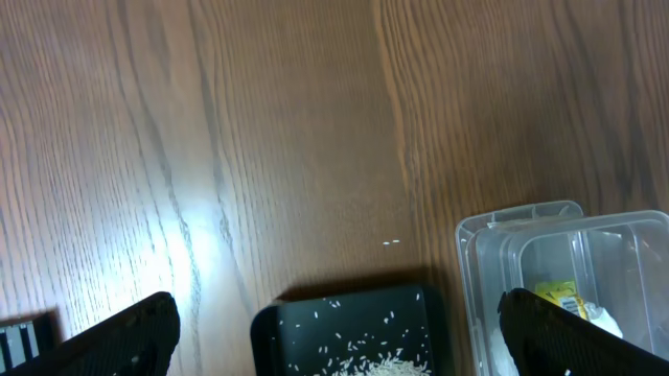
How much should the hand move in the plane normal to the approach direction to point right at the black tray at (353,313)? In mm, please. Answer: 19 right; 207 down
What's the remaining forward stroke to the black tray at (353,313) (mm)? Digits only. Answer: 195
